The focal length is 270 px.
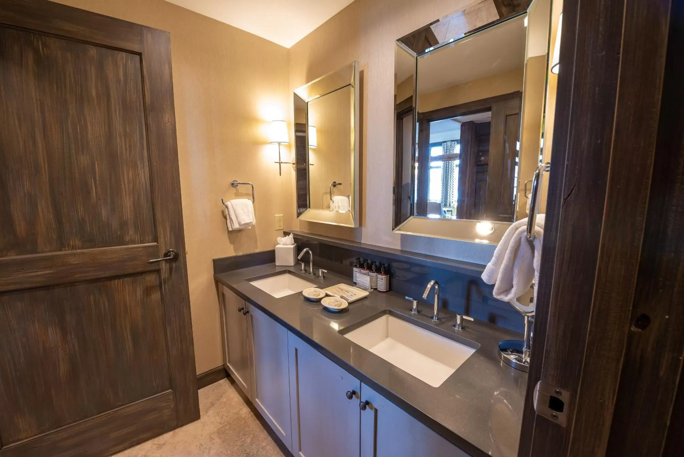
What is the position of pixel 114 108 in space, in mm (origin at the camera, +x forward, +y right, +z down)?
(1305, -1084, -571)

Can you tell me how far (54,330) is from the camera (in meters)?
1.29

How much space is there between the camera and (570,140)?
1.07 feet

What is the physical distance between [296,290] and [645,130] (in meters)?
1.82

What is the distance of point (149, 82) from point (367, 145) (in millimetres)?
1143

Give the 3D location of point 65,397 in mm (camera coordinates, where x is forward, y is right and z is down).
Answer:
(1326, -1340, 819)

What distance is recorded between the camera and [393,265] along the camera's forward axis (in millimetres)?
1477

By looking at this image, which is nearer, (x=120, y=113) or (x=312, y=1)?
(x=120, y=113)

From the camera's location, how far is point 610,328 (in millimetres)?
309

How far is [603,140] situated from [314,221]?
5.68 ft

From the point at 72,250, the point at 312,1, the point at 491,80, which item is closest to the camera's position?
the point at 491,80

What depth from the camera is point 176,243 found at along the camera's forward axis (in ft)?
4.90

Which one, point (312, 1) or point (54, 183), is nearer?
point (54, 183)

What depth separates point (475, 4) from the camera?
1072mm

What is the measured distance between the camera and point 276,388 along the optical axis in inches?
54.2

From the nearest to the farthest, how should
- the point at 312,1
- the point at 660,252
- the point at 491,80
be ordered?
the point at 660,252 → the point at 491,80 → the point at 312,1

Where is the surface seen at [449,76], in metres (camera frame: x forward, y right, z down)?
(1.18, 0.46, -0.65)

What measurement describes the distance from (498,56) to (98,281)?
2.04 m

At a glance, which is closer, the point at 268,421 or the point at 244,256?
the point at 268,421

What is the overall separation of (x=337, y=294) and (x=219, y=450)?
105 centimetres

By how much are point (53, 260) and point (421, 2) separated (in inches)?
80.4

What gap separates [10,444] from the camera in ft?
4.04

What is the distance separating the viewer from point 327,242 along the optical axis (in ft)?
5.87
